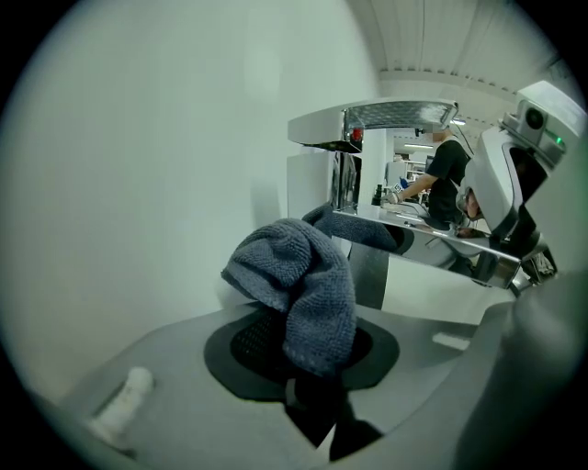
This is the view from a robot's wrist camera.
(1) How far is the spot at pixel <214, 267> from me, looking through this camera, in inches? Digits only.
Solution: 4.0
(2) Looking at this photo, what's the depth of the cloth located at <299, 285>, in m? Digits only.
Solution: 0.080
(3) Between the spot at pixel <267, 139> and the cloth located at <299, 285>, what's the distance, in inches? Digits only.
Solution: 5.3
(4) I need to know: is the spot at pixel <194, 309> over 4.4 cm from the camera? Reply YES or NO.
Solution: YES
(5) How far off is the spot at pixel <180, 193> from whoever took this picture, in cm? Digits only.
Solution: 7.4
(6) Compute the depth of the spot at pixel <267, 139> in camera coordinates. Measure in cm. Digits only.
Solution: 12.1
